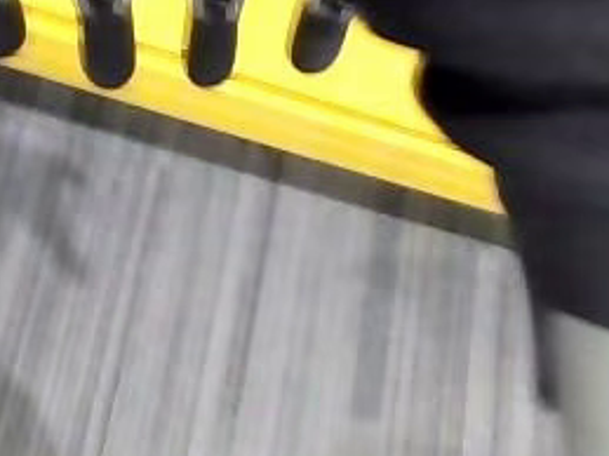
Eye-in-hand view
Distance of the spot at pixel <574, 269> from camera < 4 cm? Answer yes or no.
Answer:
no
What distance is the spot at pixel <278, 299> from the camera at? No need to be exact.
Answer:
65 cm
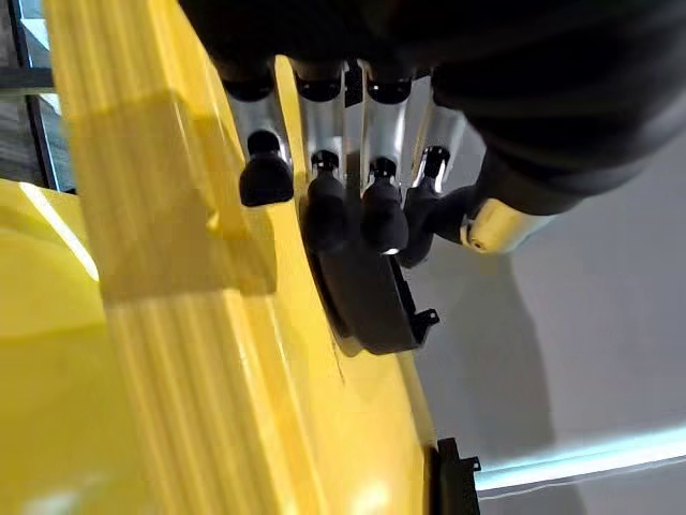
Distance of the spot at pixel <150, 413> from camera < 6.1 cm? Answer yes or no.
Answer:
no
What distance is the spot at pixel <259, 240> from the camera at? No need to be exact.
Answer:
12 cm
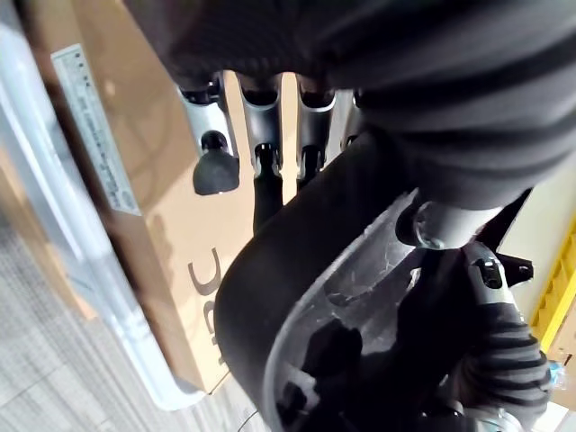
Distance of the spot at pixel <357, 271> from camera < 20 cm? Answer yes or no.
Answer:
yes
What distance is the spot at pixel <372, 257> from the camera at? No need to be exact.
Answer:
13 cm
